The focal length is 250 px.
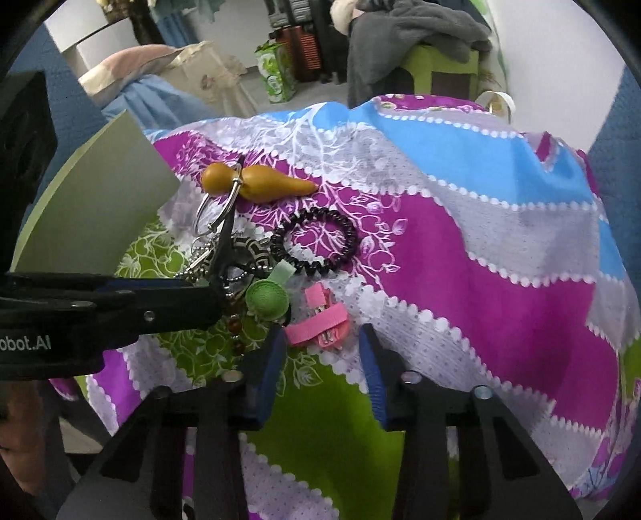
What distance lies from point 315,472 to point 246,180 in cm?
18.5

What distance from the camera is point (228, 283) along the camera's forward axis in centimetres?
14.1

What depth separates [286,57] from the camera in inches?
38.69

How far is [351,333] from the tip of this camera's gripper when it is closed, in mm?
17

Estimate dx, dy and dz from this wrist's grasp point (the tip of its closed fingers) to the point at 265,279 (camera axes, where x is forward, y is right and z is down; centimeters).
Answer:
(0.8, -3.1, -3.0)

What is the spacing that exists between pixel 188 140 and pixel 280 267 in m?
0.228

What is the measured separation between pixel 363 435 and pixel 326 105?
11.18 inches

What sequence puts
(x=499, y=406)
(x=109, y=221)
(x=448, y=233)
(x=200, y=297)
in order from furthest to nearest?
(x=109, y=221) > (x=448, y=233) > (x=200, y=297) > (x=499, y=406)

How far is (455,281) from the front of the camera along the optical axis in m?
0.110

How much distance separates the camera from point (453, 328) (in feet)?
0.317

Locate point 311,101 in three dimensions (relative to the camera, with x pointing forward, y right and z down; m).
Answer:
(1.095, -0.035, -0.886)

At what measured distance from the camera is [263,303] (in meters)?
0.128

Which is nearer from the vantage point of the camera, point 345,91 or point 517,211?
point 517,211

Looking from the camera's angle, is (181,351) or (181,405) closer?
(181,405)

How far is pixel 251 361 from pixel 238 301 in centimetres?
5.4

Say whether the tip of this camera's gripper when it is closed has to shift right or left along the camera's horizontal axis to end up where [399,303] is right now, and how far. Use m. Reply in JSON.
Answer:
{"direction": "right", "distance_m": 0.041}

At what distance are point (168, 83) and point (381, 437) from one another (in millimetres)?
685

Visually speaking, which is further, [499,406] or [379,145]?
[379,145]

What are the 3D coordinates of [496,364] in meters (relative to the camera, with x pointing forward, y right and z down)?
(0.102, 0.099, 0.054)

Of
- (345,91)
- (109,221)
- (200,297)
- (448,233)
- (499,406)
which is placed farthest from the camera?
(345,91)

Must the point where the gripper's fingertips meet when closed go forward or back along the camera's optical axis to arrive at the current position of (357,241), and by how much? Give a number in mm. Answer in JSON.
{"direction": "forward", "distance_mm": 22}

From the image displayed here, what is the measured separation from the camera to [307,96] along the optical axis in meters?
1.136

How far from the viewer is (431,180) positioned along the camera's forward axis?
0.162m

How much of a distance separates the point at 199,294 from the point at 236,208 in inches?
3.97

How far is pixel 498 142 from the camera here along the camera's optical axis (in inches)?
5.49

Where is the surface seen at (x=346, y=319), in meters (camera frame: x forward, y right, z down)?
(0.121, 0.014, 0.026)

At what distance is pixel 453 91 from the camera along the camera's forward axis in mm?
419
